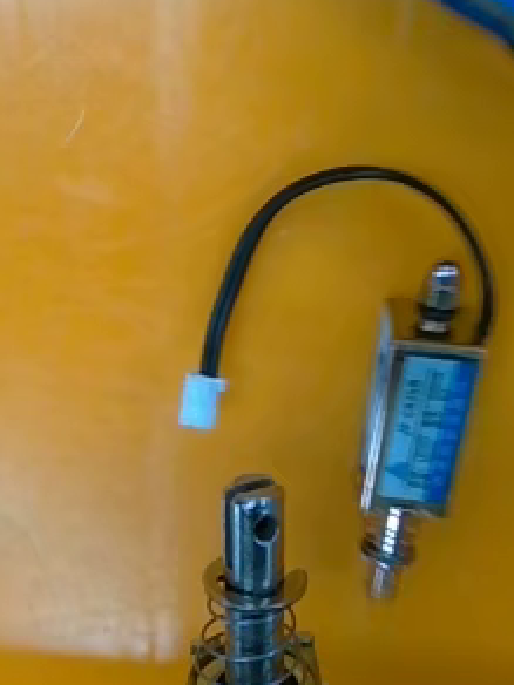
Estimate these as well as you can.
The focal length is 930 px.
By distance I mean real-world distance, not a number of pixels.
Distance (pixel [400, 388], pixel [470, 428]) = 27mm
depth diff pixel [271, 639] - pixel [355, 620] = -74mm
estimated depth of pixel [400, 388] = 132mm
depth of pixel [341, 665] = 174mm
